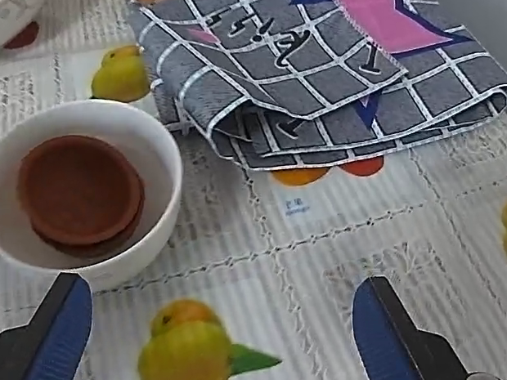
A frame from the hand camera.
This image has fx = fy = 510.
From the image, the width of the brown bowls is estimated at 2.8 in.
The white bowl lies at roughly 11.6 in from the camera.
Between the brown bowls near (83,191) and the white bowl near (160,163), the distance is 1.9 in.
In this image, the depth of the brown bowls is roughly 11.0 in.
